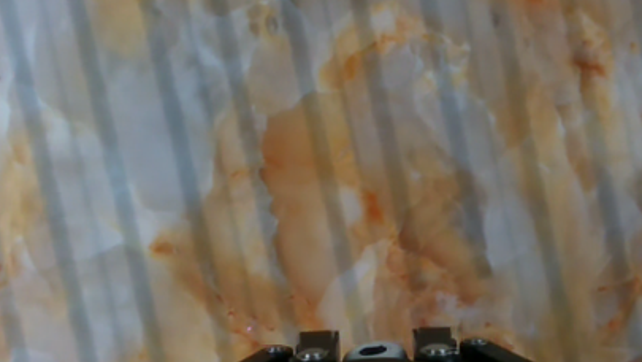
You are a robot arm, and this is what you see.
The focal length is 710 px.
### From the viewpoint of this shot, is the marbled sheet at pixel (374, 100) under 0.9 metres away? Answer yes or no.
yes

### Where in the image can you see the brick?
can't see any brick

